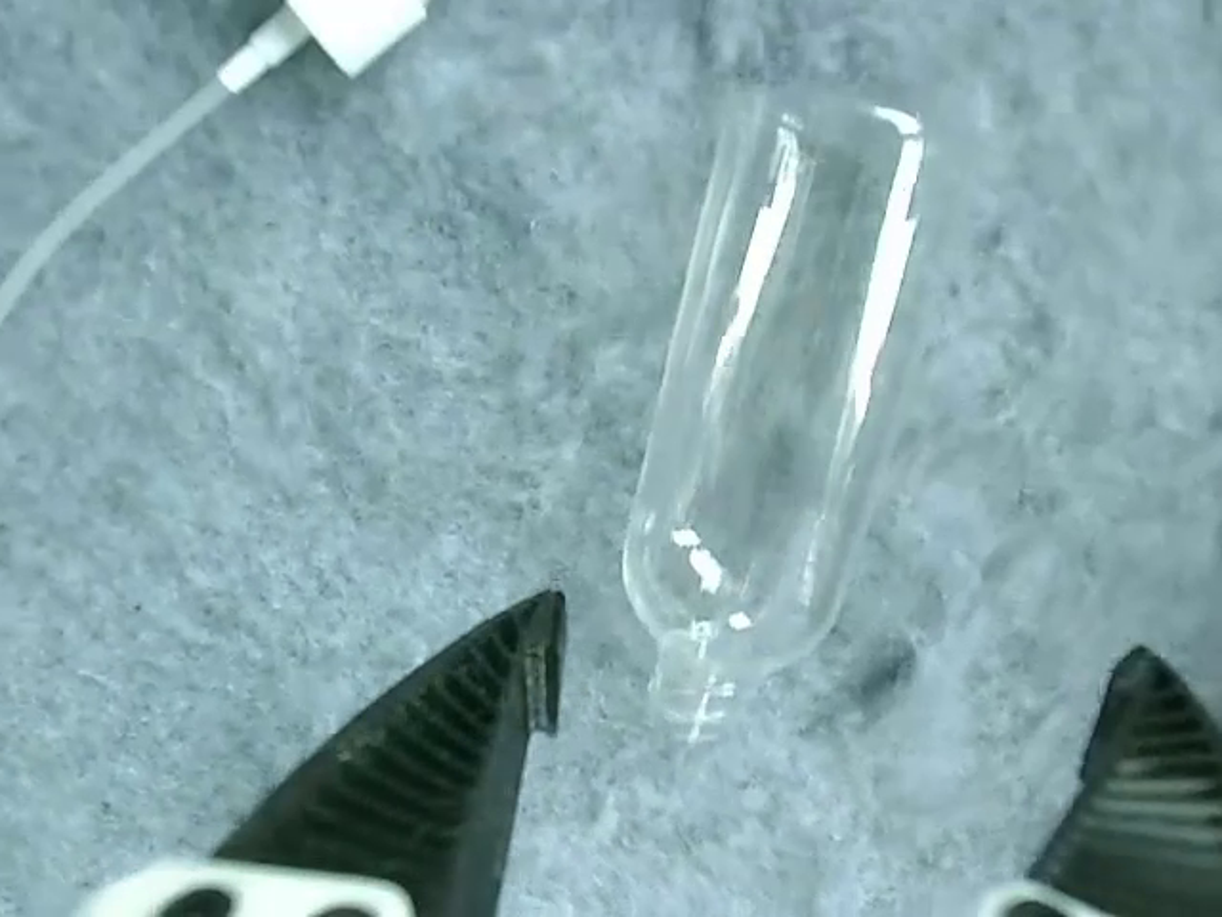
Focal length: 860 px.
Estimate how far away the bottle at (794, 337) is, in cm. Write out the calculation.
Real size ≈ 13.2 cm
Opposite edges: (699, 738), (850, 103)
Size in the image = √((850 - 699)² + (738 - 103)²) = 653 px
Depth = focal length × real size / size in the image = 860 × 13.2 / 653 = 17.4 cm
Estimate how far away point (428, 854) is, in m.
0.082
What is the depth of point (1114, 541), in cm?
18.2
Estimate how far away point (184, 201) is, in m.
0.156
